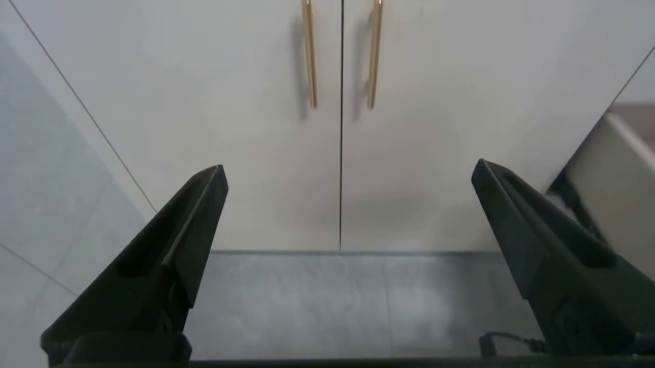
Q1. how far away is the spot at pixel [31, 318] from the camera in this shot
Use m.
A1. 0.449

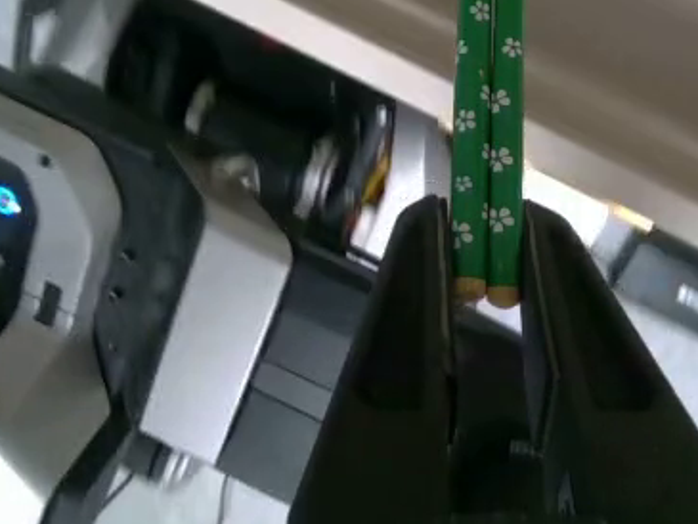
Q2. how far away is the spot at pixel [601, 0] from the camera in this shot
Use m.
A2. 0.373

